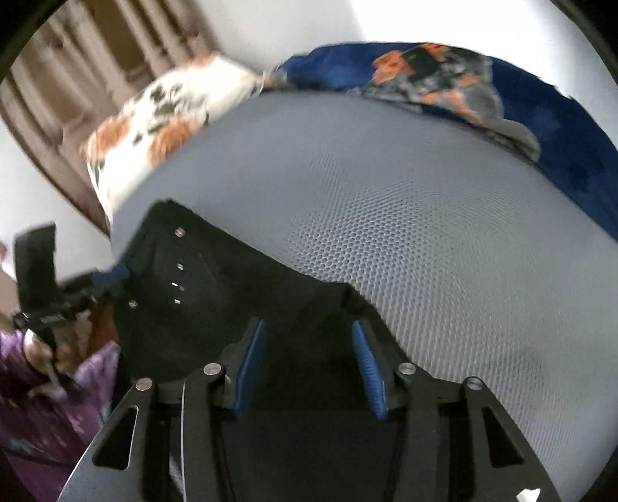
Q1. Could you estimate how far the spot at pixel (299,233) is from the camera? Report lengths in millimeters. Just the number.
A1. 232

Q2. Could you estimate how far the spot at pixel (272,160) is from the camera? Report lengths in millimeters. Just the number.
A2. 306

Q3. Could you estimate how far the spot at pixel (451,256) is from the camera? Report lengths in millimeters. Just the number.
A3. 172

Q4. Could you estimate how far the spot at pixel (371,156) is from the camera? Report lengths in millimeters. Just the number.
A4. 251

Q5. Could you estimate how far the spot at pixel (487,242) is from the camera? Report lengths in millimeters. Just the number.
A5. 165

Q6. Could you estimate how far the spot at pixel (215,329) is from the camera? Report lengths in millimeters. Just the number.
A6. 174

